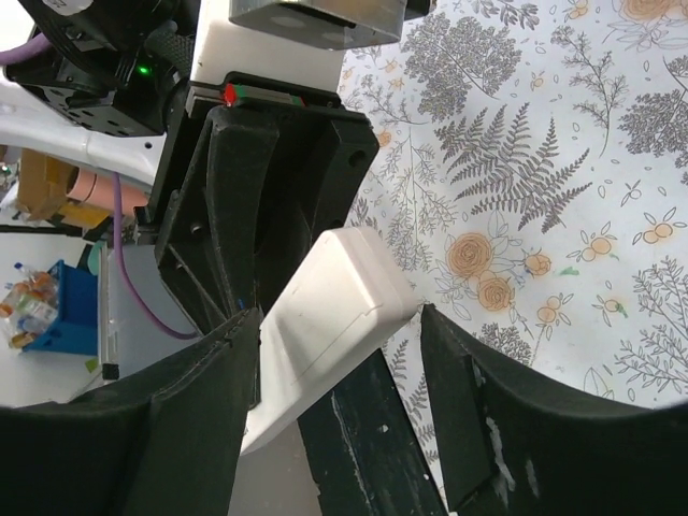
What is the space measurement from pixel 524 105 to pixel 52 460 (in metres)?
0.398

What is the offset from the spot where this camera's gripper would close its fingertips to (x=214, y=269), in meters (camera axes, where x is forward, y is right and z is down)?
(0.033, -0.055, -0.016)

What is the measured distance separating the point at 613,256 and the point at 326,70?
241 mm

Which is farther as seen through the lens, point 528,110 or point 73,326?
point 73,326

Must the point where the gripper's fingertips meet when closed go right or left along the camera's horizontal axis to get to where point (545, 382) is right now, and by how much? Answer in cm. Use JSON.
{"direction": "right", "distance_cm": 4.2}

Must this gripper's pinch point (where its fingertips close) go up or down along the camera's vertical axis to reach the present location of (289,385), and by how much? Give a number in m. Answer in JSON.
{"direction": "down", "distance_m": 0.026}

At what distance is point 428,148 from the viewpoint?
416mm

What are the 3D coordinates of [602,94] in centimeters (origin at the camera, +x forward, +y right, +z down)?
(32.1, 19.8, -12.9)

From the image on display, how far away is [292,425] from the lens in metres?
0.436

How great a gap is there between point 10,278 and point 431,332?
259.2 cm

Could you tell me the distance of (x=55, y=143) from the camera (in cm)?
37.7

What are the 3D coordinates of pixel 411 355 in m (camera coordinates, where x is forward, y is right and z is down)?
(0.370, 0.058, 0.081)

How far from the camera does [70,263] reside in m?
2.320

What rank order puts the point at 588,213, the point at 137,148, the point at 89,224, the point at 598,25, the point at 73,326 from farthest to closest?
the point at 73,326 > the point at 89,224 > the point at 137,148 > the point at 598,25 > the point at 588,213

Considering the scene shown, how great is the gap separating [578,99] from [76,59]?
343 millimetres

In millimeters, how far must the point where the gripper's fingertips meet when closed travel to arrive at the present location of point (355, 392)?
273

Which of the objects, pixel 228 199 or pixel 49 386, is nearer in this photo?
pixel 228 199

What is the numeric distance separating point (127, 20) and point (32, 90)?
0.111 metres

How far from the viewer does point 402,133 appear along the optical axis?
0.443 metres

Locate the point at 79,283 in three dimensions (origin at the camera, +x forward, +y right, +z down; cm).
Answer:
(211.3, -134.0, 10.4)

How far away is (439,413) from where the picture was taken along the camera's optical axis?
11.4 cm

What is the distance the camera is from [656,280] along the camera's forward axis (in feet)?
0.884

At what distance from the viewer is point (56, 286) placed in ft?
6.721

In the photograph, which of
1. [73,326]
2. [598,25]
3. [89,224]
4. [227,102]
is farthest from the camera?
[73,326]

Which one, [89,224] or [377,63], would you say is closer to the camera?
[377,63]

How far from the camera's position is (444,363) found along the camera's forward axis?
0.108 metres

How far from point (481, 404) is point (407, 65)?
457 millimetres
